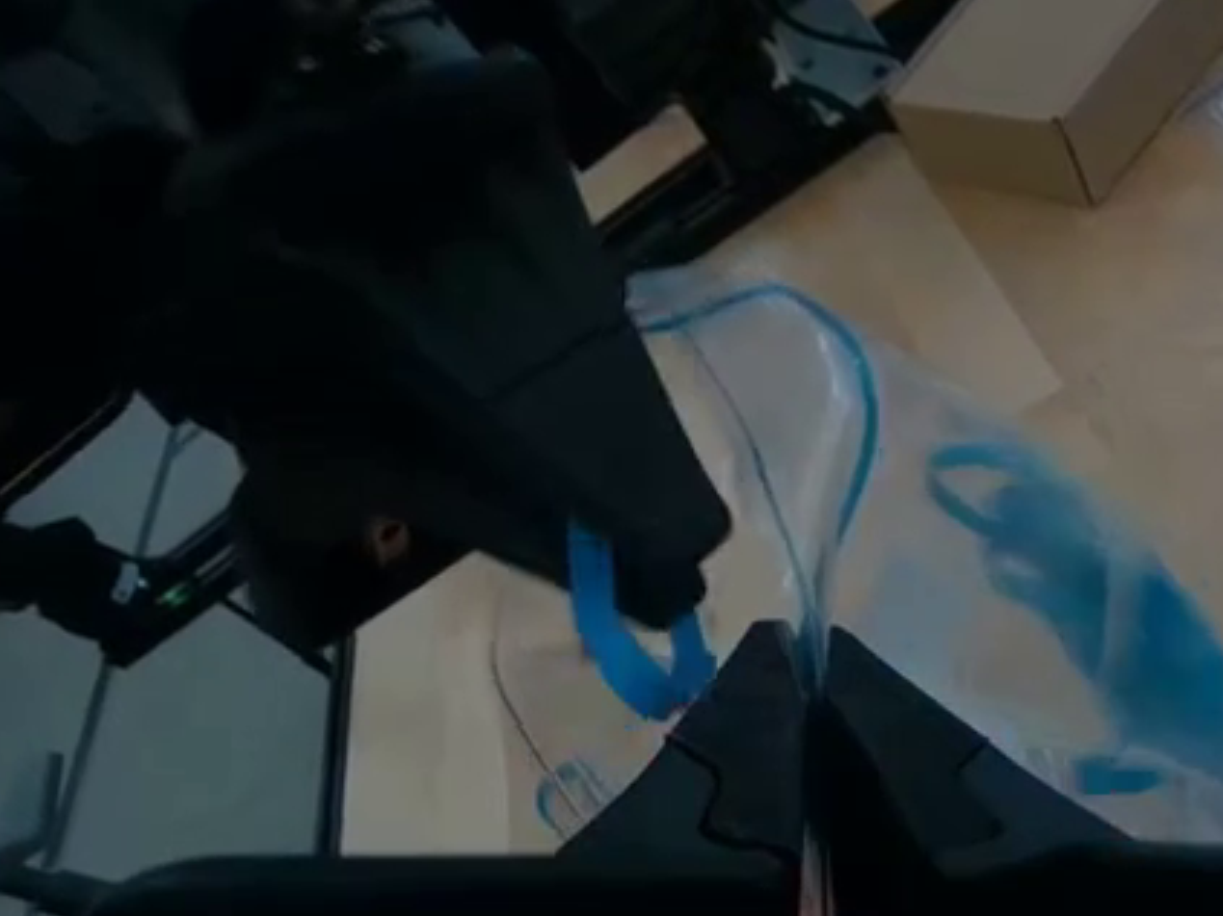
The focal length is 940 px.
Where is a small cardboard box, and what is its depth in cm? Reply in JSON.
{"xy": [1045, 88], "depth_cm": 38.5}
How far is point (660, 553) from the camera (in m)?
0.13
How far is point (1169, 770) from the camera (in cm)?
27.4
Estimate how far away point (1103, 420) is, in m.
0.35
